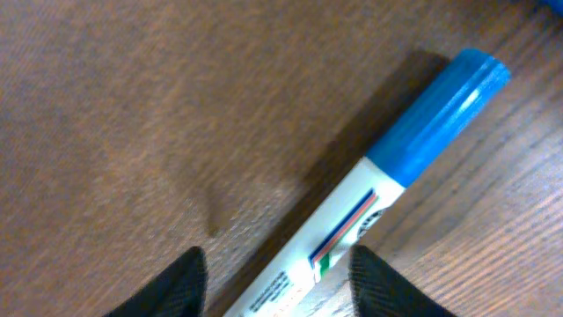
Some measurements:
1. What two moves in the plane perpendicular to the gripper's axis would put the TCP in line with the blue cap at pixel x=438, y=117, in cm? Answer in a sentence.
In the wrist camera view, aligning the jaws with the blue cap at pixel x=438, y=117 takes a move of 4.2 cm to the right and 4.9 cm up.
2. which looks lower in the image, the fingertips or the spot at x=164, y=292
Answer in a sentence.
The spot at x=164, y=292 is lower in the image.
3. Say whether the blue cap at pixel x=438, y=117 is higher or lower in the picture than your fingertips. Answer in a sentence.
In the picture, the blue cap at pixel x=438, y=117 appears higher than the fingertips.
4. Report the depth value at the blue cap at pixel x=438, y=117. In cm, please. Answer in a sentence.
The distance between the lens and the blue cap at pixel x=438, y=117 is 7.4 cm.
